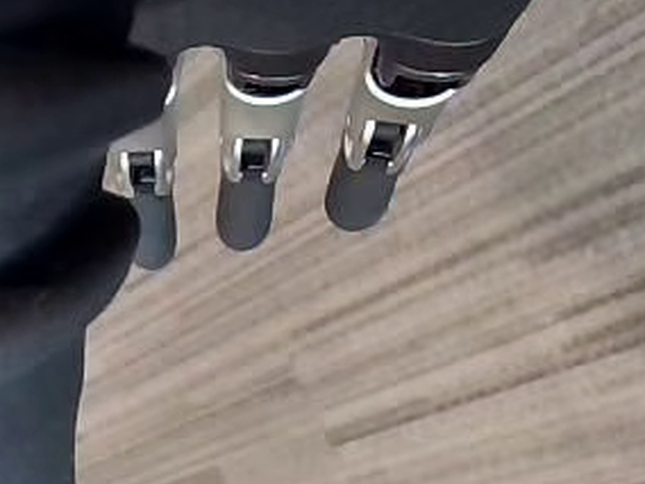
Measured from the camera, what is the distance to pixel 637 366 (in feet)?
1.833

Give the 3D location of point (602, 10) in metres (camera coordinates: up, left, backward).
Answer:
(0.157, -0.185, -0.537)

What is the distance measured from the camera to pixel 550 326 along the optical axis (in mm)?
577

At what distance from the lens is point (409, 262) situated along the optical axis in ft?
2.006

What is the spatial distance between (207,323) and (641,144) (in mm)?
401

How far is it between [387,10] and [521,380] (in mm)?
538

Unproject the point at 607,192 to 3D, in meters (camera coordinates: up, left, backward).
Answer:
(0.034, -0.197, -0.554)

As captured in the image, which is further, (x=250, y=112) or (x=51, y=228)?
(x=250, y=112)

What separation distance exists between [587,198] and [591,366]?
12.6cm

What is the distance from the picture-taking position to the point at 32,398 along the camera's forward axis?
0.060 m

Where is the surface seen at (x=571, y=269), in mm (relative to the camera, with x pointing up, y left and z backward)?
(-22, -180, -568)

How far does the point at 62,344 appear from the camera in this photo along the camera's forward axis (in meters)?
0.060

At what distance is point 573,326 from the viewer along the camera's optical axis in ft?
1.873

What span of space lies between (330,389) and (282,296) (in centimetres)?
9.8

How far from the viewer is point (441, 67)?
13.2 centimetres

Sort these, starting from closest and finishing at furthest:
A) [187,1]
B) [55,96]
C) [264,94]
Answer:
[55,96] < [187,1] < [264,94]

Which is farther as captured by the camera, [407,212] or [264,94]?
[407,212]

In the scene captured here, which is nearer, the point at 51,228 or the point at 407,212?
the point at 51,228

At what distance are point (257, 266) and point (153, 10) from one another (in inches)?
23.70

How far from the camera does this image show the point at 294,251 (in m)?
0.654

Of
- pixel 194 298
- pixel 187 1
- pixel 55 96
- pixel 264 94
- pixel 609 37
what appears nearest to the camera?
pixel 55 96

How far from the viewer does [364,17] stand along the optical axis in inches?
3.57
